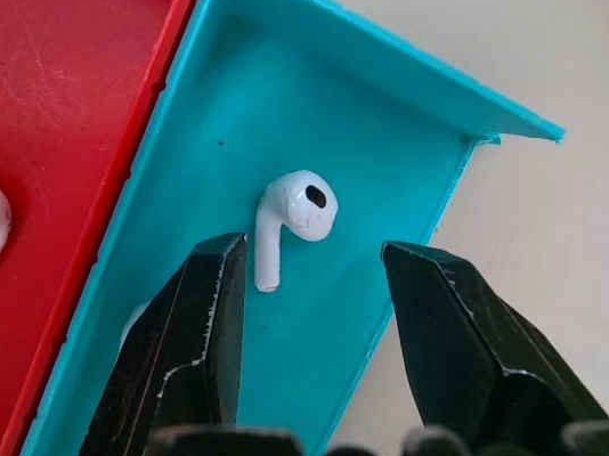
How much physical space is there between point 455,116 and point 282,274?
5.7 cm

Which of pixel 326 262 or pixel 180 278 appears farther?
pixel 326 262

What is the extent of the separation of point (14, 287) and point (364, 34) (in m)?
0.100

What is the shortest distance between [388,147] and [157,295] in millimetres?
71

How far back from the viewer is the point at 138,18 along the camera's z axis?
0.105 meters

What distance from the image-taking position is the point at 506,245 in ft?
0.415

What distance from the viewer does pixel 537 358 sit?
0.065 m

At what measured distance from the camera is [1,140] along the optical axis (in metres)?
0.105

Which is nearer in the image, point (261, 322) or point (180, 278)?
point (180, 278)

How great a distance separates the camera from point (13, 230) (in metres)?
0.107

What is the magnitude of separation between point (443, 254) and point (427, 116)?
0.143 ft

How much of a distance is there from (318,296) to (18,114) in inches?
3.42

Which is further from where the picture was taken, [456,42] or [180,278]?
[456,42]

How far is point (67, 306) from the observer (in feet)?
0.226

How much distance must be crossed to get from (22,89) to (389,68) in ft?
0.283

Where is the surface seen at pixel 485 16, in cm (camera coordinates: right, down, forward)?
(4.5, -5.3, 11.3)

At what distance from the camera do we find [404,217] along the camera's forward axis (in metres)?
0.121

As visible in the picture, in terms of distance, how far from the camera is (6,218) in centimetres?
10.3

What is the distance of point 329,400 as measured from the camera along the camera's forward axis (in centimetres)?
12.0

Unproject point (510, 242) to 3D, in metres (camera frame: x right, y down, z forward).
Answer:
(0.057, 0.004, 0.126)

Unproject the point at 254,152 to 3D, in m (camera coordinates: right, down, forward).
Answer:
(-0.012, -0.019, 0.112)
